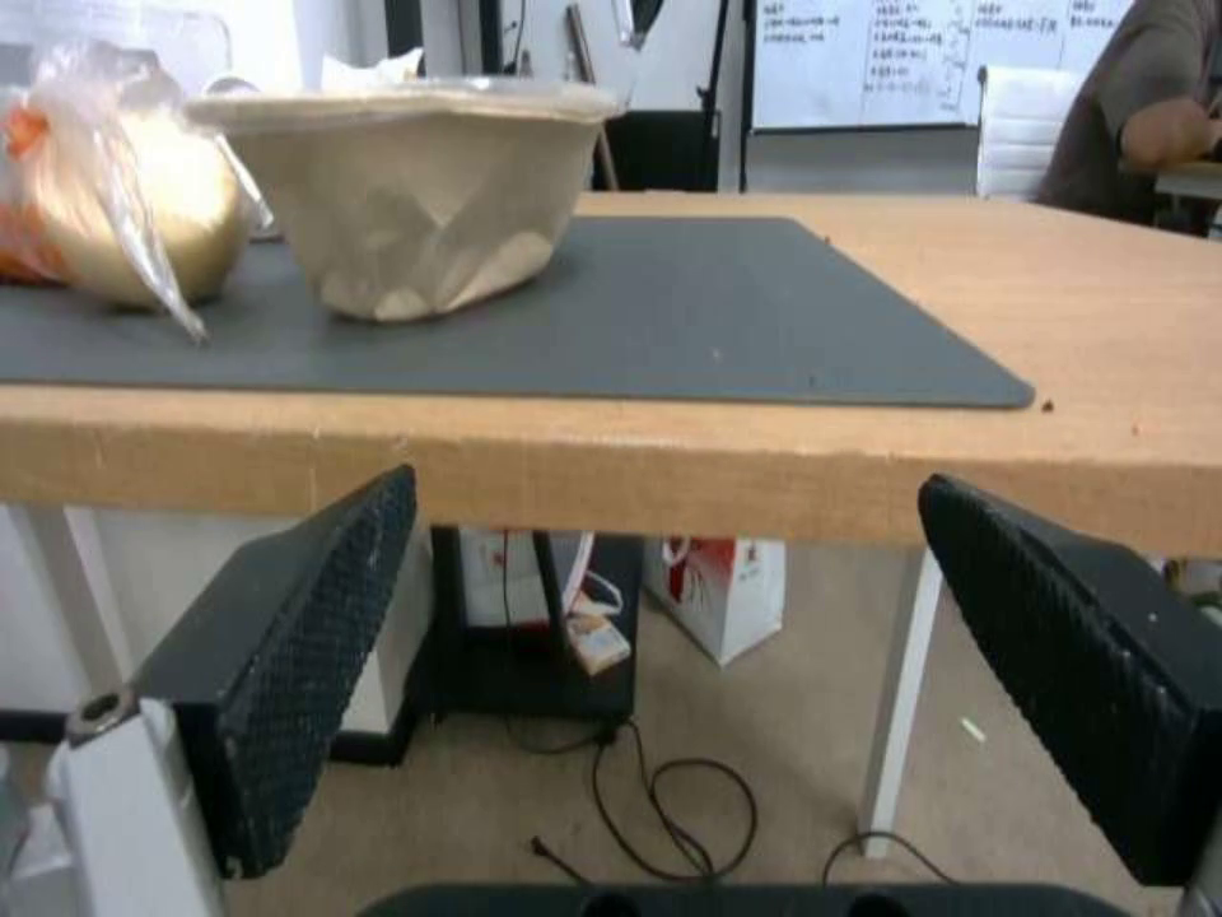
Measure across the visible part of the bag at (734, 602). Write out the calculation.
True span ≈ 26.6 cm
Edges: (659, 601), (782, 603)
Apparent span = √((782 - 659)² + (603 - 601)²) = 123 px
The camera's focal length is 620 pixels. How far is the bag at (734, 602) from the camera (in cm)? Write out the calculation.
Distance = focal length × true span / apparent span = 620 × 26.6 / 123 = 134.1 cm
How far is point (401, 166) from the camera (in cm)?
20.1
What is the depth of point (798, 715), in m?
1.155
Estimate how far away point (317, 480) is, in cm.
17.1
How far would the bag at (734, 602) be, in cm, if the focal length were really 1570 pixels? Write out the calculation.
Distance = focal length × true span / apparent span = 1570 × 26.6 / 123 = 339.5 cm
